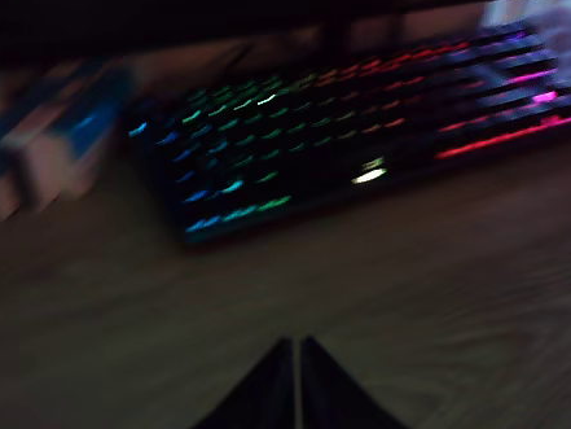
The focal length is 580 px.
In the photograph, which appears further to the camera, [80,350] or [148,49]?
[148,49]

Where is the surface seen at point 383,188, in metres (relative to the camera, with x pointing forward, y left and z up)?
(0.415, -0.070, 0.018)

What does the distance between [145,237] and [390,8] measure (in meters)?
0.216

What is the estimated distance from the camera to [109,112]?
1.317 ft

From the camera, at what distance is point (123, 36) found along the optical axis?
325 millimetres

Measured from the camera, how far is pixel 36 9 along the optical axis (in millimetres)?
297

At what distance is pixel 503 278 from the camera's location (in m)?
0.357

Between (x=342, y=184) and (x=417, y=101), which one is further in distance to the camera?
(x=417, y=101)

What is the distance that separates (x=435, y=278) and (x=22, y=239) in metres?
0.256

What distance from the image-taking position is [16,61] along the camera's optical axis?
31.0 cm

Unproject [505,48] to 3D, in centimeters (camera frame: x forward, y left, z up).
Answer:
(49.1, -18.1, 13.7)

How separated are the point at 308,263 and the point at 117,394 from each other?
13.5 centimetres

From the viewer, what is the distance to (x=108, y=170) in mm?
417

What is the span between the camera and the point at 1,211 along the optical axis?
14.66 inches

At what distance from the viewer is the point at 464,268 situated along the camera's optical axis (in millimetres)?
361

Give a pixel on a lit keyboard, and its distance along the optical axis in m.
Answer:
(372,131), 0.401 m

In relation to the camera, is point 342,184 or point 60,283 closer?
point 60,283

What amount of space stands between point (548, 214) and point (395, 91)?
13.7 centimetres
